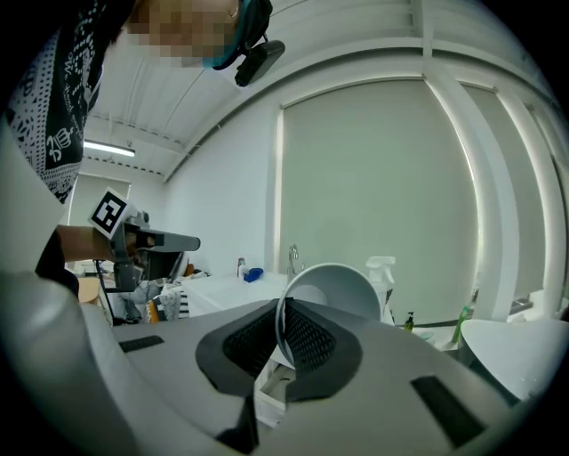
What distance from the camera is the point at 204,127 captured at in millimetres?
1696

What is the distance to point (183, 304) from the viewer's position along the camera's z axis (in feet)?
2.930

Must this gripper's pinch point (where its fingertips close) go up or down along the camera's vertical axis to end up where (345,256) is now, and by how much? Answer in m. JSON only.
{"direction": "down", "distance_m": 0.111}

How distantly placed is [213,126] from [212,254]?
1.895 metres

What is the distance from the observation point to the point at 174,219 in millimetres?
2244

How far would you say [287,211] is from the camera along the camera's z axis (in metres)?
1.101

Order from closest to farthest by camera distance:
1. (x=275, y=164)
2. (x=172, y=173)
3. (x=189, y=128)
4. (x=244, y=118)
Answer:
(x=275, y=164), (x=244, y=118), (x=189, y=128), (x=172, y=173)

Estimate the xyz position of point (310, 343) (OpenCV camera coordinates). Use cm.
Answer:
(1.8, 7.5, 7.4)

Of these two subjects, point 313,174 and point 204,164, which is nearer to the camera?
point 313,174

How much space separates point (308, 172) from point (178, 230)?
2449 millimetres

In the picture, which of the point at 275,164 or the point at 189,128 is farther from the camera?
the point at 189,128

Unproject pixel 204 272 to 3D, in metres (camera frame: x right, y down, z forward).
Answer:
(-0.944, 0.470, 1.385)

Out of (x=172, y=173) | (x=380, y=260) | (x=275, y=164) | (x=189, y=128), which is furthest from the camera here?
(x=172, y=173)

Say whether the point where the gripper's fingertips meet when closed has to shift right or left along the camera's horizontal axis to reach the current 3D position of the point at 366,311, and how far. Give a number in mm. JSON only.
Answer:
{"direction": "right", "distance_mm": 89}

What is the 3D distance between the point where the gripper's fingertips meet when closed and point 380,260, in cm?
28.5

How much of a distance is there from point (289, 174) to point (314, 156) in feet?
0.859

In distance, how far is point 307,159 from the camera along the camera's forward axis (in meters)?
1.040

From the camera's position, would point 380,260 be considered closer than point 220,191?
Yes

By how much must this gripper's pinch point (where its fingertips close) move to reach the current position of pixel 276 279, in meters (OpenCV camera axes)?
(-0.052, 0.265, 0.758)

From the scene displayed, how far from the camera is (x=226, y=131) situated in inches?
59.08

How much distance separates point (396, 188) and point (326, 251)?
65.0 centimetres

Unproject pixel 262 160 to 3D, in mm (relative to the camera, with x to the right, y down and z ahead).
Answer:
(-193, -622, 1075)

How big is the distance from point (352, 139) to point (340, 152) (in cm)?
15.6

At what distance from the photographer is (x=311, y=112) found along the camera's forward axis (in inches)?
41.09

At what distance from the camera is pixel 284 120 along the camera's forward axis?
120.5 cm

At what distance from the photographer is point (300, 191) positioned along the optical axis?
1.051 meters

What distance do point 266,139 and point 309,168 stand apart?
1.676ft
